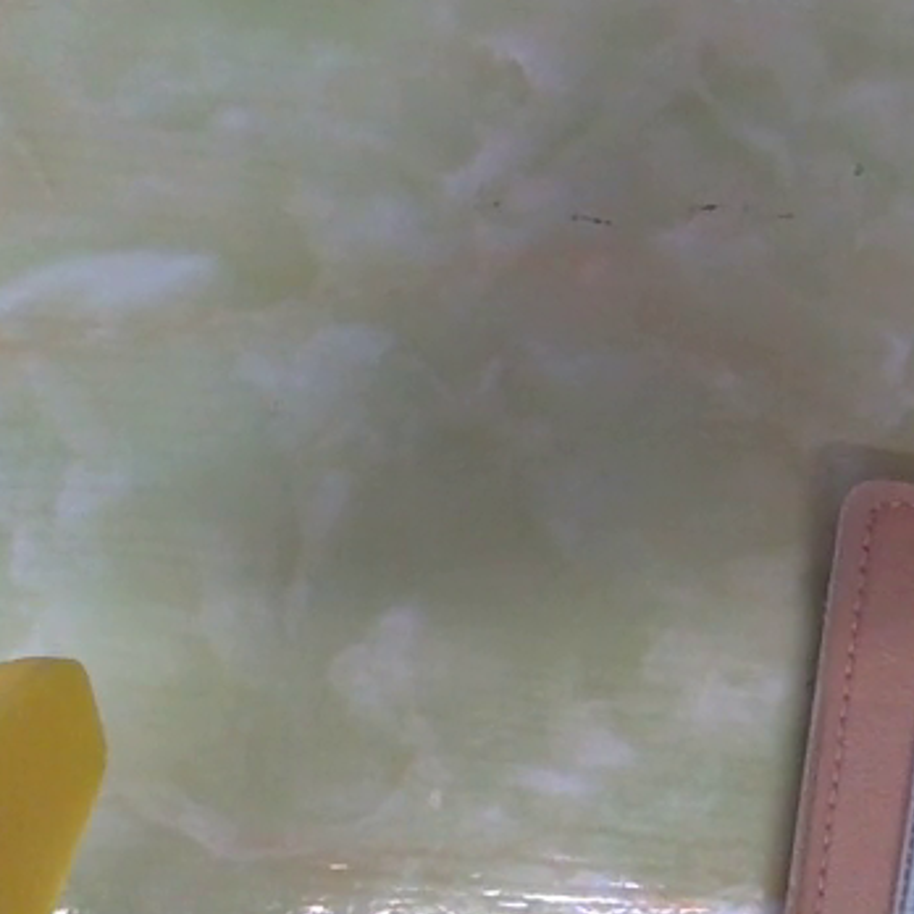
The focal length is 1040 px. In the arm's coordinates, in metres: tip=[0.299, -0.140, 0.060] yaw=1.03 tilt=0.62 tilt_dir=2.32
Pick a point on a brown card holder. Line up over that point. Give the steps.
Brown card holder: pixel (896, 539)
Going straight down, the gripper lands at: (543, 571)
Gap right in the picture ~ 0.051 m
Gap up in the picture ~ 0.005 m
Picture right, in the arm's axes = (cos(yaw), sin(yaw)) = (cos(1.03), sin(1.03)) = (0.515, 0.857)
Picture up, in the arm's axes = (-sin(yaw), cos(yaw)) = (-0.857, 0.515)
Move = gap right * picture right + gap up * picture up = 0.051 * (0.515, 0.857) + 0.005 * (-0.857, 0.515) = (0.022, 0.046) m
Target = tip + move = (0.299, -0.140) + (0.022, 0.046) = (0.321, -0.094) m
Length of the move = sqrt(0.022**2 + 0.046**2) = 0.051 m
Lined up already (within 0.02 m)? 0.051 >= 0.02, so no
